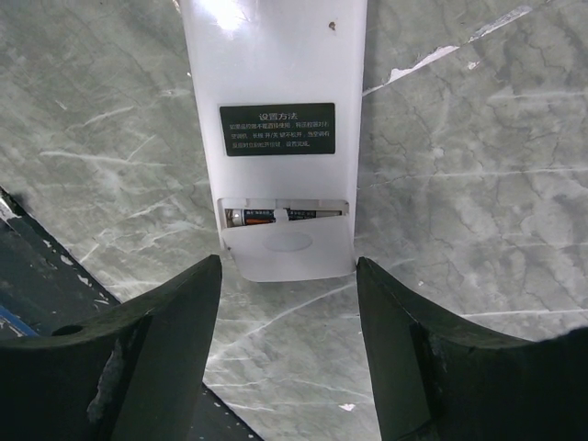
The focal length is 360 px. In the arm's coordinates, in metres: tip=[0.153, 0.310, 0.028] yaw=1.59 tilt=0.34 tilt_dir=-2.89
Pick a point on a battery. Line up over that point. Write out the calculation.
Battery: pixel (240, 218)
Where the gripper would land: (287, 263)
Gap right in the picture ≈ -0.017 m
Gap up in the picture ≈ 0.022 m
Picture right, in the arm's axes = (cos(yaw), sin(yaw)) = (cos(1.59), sin(1.59)) = (-0.019, 1.000)
Picture up, in the arm's axes = (-sin(yaw), cos(yaw)) = (-1.000, -0.019)
Move = gap right × picture right + gap up × picture up = -0.017 × (-0.019, 1.000) + 0.022 × (-1.000, -0.019) = (-0.022, -0.017) m
Target = tip + move = (0.153, 0.310) + (-0.022, -0.017) = (0.131, 0.293) m
Distance to move = √((-0.022)² + (-0.017)²) = 0.028 m
Lined up already (within 0.02 m)? 0.028 ≥ 0.02, so no
